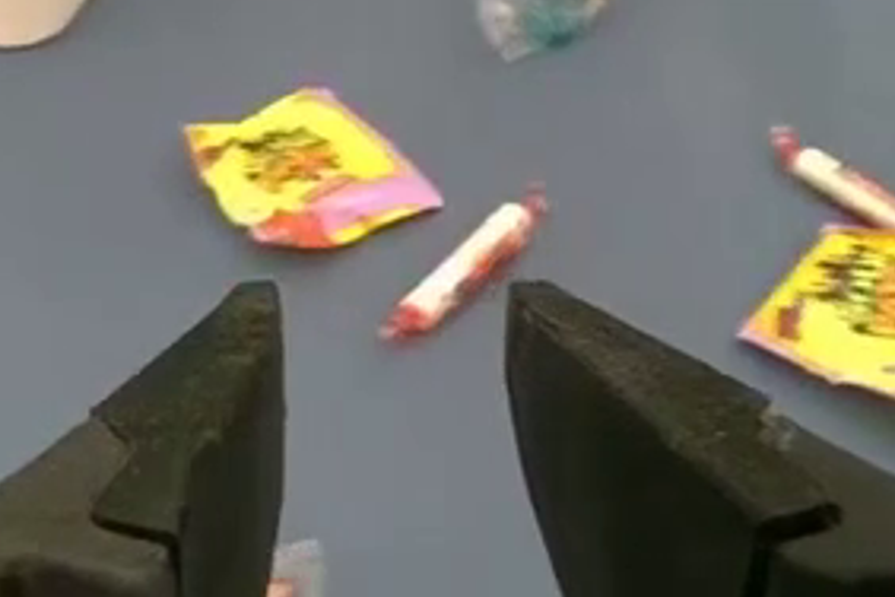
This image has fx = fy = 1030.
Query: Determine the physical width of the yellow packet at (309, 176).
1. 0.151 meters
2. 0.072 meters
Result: 2
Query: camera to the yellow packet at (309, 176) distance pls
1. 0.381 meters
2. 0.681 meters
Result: 1
